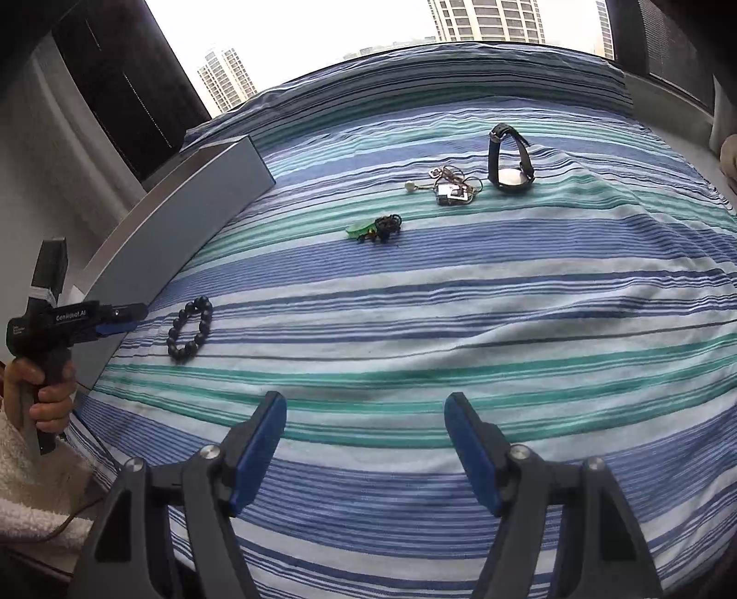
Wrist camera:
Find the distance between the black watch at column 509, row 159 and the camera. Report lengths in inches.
It's roughly 11 inches from the lens.
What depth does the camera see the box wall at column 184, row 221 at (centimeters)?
Depth: 34 centimeters.
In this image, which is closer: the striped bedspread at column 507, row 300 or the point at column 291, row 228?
The striped bedspread at column 507, row 300 is nearer the lens.
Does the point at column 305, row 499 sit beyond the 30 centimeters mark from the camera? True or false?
false
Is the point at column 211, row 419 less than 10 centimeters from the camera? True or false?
false
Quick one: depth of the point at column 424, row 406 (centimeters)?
Close to 16 centimeters.
